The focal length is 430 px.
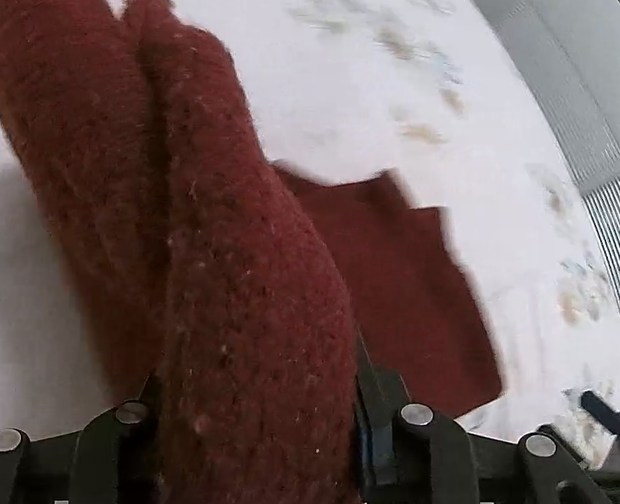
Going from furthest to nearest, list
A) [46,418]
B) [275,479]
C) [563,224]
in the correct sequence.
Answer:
[563,224] > [46,418] > [275,479]

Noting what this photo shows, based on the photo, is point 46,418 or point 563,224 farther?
point 563,224

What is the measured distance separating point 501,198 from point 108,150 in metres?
0.52

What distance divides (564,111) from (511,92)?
743mm

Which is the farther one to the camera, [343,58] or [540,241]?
[540,241]

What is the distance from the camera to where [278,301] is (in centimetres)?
7.8

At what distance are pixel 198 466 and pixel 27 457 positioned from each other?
0.115ft

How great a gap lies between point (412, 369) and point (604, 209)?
123.9 cm

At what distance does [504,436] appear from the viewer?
381mm

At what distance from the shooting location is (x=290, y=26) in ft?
1.38

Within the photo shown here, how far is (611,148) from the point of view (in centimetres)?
110.7

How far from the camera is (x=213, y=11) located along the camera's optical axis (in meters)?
0.37

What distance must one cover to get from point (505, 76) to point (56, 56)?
2.723 ft

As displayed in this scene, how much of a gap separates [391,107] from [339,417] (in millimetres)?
435

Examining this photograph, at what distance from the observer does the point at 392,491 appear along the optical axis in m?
0.07

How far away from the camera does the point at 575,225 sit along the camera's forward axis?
25.75 inches

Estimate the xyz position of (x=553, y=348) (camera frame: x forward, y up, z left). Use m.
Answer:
(0.485, -0.130, -0.321)

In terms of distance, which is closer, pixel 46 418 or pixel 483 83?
pixel 46 418

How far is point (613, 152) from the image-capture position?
43.46 inches

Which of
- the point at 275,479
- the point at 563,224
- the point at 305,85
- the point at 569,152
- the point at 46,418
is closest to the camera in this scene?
the point at 275,479

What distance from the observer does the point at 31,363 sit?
0.644ft

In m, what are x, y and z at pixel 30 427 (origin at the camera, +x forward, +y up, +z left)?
(0.183, -0.101, 0.150)

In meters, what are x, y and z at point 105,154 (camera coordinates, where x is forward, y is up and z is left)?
(0.095, 0.024, 0.051)
